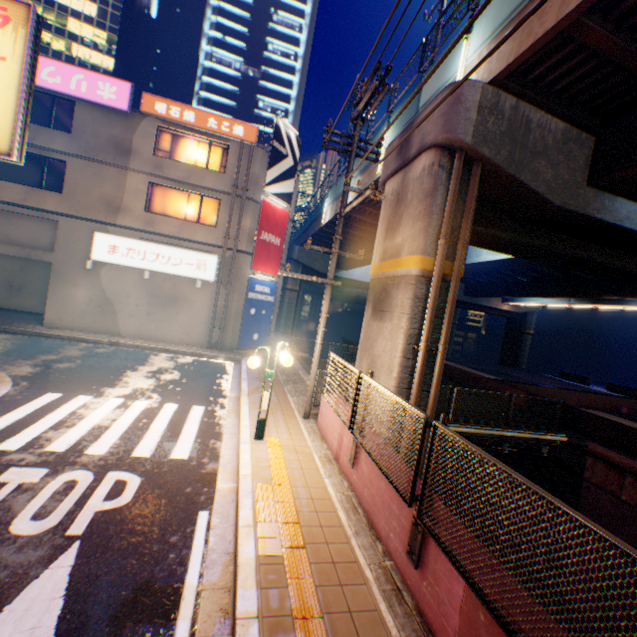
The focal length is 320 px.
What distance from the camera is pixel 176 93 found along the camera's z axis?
41750 millimetres

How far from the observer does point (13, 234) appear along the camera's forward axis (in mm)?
15938

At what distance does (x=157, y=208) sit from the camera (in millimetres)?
17594

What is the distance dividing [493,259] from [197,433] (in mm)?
18168

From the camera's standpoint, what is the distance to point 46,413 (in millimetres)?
7488

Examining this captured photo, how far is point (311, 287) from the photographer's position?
76062 mm

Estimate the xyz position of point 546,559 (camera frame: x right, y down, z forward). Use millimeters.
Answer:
(9043, 9556, 12609)

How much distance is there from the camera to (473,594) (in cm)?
307

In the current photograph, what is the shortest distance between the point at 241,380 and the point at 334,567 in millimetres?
9217

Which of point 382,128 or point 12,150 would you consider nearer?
point 12,150

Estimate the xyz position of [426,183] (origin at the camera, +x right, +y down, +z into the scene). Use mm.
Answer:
(2795, -3490, 8242)

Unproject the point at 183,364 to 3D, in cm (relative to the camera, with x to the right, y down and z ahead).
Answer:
(-603, 207, 1423)

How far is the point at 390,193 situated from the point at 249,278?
10820 millimetres

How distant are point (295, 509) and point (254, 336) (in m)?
15.3

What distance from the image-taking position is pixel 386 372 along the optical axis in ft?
28.6

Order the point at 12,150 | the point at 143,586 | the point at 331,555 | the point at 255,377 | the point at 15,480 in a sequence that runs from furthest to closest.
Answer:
the point at 255,377 > the point at 12,150 > the point at 15,480 > the point at 331,555 > the point at 143,586

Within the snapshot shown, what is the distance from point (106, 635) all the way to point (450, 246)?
903 centimetres

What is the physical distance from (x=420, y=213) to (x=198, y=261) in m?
13.1

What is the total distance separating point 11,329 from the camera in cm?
1456

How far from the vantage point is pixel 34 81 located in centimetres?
734

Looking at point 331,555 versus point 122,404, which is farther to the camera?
point 122,404

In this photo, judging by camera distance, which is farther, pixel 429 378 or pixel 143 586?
pixel 429 378

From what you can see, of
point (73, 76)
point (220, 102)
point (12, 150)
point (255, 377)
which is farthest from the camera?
point (220, 102)
